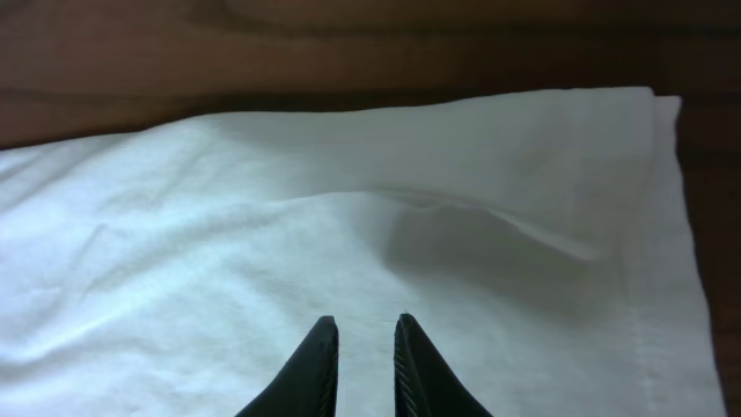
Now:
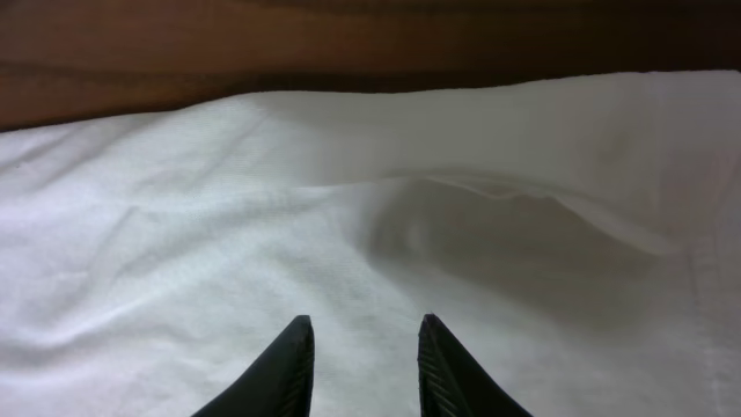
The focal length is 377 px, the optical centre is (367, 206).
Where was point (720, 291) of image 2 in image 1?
[650, 292]
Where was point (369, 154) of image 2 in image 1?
[323, 170]
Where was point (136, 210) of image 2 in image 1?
[104, 227]
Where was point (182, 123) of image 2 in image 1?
[148, 143]
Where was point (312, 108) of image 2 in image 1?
[268, 127]
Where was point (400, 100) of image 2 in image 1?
[349, 118]
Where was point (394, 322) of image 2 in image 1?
[350, 330]
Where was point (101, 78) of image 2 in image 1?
[71, 101]
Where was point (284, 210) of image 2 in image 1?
[244, 224]
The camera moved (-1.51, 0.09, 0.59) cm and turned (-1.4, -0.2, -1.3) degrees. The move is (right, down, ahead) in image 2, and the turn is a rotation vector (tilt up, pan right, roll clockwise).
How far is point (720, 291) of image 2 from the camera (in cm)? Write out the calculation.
In image 1: (650, 292)
Lens distortion: small
Without the rotation = (650, 292) rotated by (1.4, 0.2, 1.3) degrees = (649, 289)
Parallax in x = 649 - 720 = -71 px
Pixels from centre = 649 - 367 = 282 px
Depth = (focal length × move right - pixels from centre × move ahead) / parallax = (377 × (-1.51) - 282 × 0.59) / (-71) = (-569.27 - 166.38) / (-71) = -735.65 / (-71) = 10.4 cm
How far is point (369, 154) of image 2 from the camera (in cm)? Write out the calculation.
In image 1: (323, 170)
Lens distortion: small
Without the rotation = (323, 170) rotated by (1.4, 0.2, 1.3) degrees = (325, 160)
Parallax in x = 325 - 369 = -44 px
Pixels from centre = 325 - 367 = -42 px
Depth = (focal length × move right - pixels from centre × move ahead) / parallax = (377 × (-1.51) - (-42) × 0.59) / (-44) = (-569.27 - (-24.78)) / (-44) = -544.49 / (-44) = 12.4 cm
